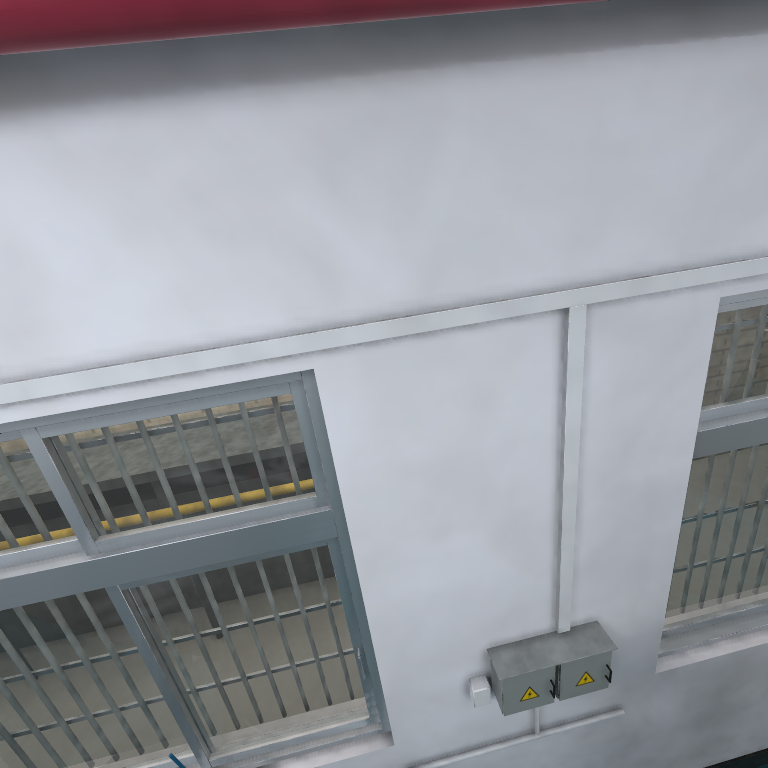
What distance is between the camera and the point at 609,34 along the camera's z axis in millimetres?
799

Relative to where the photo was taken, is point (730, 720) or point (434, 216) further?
point (730, 720)

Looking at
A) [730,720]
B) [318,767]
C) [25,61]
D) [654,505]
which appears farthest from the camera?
[730,720]

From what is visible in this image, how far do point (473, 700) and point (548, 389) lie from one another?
1.244m

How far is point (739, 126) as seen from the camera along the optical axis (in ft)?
2.963

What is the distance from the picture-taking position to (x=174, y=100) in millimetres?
726

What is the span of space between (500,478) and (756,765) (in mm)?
2586

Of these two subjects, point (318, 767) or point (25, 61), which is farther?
point (318, 767)

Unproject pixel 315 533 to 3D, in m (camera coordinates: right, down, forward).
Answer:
(-0.217, 0.473, 1.167)

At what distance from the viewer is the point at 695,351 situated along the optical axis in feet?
3.596

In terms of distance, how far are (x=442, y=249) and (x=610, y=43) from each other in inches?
21.79

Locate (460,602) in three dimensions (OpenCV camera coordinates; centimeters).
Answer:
(26.7, 76.4, 129.0)

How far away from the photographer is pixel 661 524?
1312mm

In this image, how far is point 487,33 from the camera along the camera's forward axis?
0.766 m

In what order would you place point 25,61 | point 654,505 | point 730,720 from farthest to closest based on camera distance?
point 730,720 > point 654,505 > point 25,61

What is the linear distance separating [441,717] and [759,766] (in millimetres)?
2036

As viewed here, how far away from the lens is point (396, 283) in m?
0.904

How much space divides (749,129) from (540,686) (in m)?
1.813

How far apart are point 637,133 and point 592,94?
149 mm

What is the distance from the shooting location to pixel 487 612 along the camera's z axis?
132.6 centimetres

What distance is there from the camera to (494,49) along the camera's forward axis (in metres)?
0.777

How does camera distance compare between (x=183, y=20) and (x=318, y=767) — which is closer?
(x=183, y=20)

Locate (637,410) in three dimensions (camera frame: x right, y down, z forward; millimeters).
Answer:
(780, 82, 1135)
